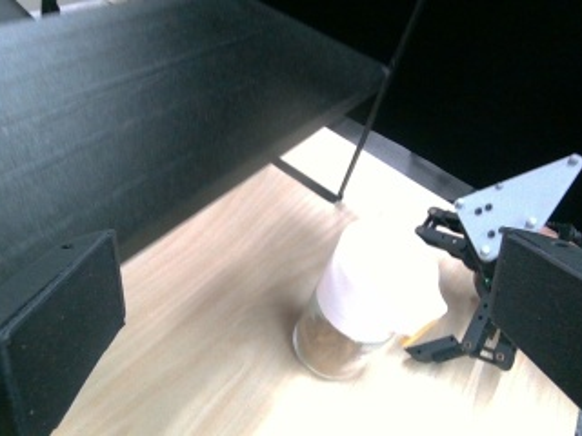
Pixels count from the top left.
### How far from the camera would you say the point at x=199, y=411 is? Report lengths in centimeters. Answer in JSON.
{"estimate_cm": 24.3}

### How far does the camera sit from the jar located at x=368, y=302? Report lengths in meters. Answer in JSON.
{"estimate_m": 0.207}

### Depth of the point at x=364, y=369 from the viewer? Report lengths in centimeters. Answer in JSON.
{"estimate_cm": 29.2}

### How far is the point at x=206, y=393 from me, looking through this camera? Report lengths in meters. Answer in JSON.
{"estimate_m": 0.251}

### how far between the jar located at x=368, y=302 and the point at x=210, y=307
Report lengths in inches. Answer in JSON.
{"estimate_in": 5.2}

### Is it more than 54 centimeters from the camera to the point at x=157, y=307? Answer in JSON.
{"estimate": false}

